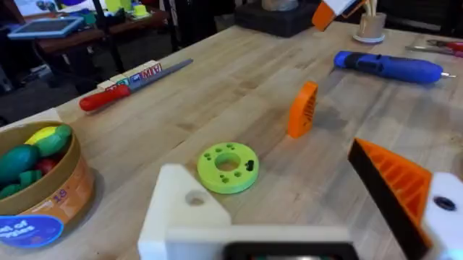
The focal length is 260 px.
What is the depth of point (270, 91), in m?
0.564
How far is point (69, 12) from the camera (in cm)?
158.8
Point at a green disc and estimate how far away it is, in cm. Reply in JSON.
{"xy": [228, 161], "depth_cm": 40.3}
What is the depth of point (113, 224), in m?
0.335
